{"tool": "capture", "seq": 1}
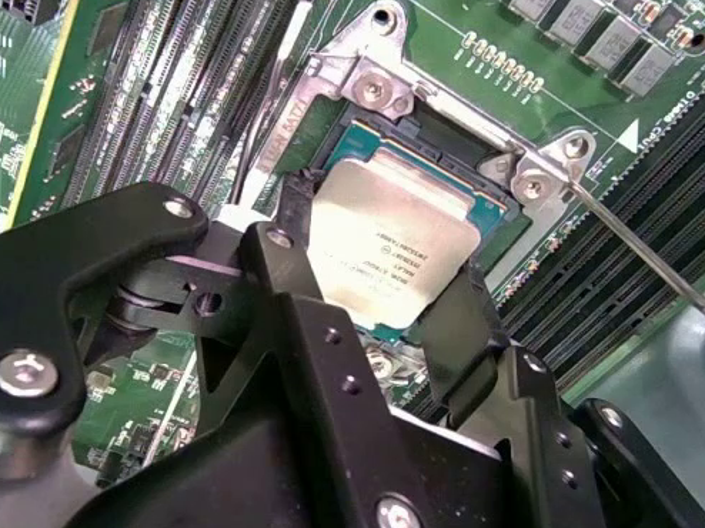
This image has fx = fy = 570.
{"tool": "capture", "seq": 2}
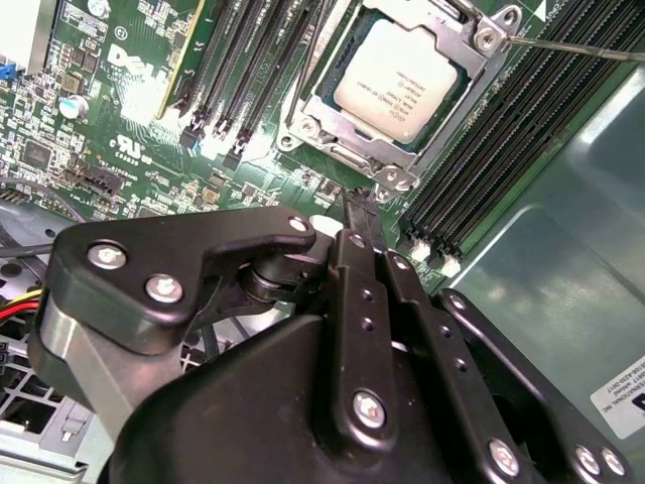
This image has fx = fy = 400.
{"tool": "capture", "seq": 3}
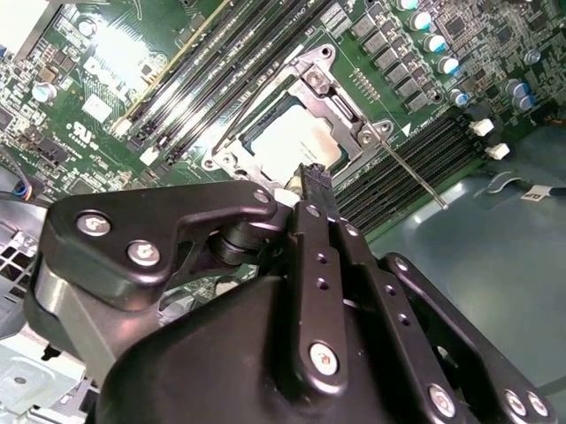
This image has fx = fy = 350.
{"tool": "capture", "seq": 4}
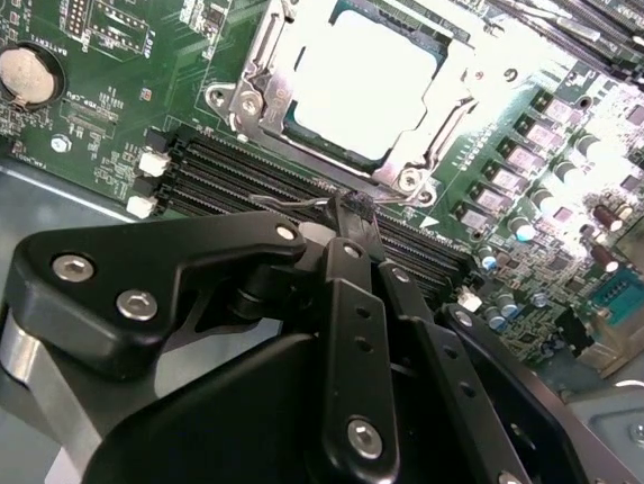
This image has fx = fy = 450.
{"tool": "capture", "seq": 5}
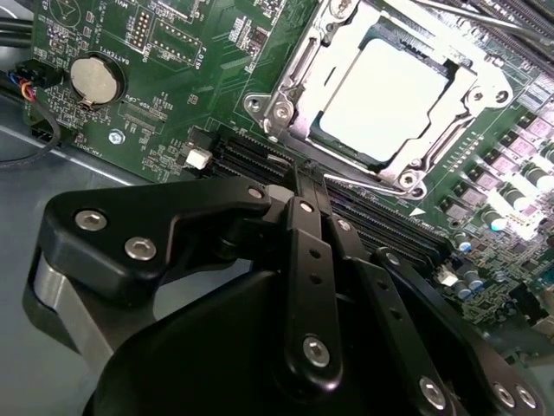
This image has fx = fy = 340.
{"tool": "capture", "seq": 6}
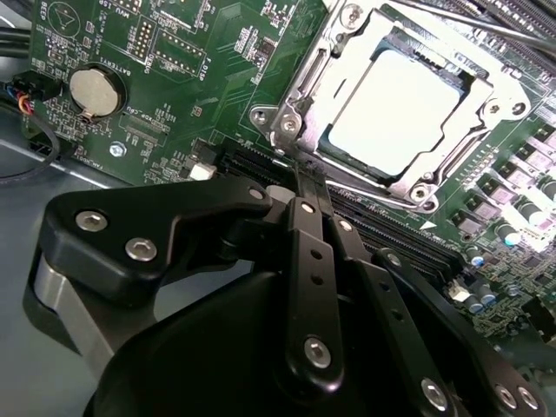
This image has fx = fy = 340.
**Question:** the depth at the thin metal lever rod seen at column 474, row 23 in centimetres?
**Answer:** about 12.6cm

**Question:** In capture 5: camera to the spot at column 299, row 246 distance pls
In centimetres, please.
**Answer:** about 9.4cm

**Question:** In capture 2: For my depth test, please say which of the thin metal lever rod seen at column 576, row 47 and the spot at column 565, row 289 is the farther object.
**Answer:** the spot at column 565, row 289

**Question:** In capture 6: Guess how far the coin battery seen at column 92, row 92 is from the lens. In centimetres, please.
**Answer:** about 14.2cm

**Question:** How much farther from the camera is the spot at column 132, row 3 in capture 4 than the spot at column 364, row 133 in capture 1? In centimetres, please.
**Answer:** 2.2cm

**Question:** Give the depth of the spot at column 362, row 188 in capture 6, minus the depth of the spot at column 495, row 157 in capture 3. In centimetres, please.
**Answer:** -3.5cm

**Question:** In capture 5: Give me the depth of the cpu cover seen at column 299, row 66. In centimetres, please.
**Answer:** about 14.0cm

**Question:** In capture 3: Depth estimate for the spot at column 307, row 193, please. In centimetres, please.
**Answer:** about 13.4cm

